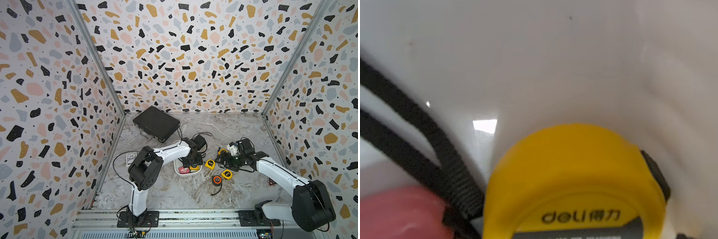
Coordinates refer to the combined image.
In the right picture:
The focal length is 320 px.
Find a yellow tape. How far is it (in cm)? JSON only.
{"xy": [570, 218], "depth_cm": 8.3}
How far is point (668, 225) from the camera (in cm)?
10.0
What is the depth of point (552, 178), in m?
0.082
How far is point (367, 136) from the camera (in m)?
0.095
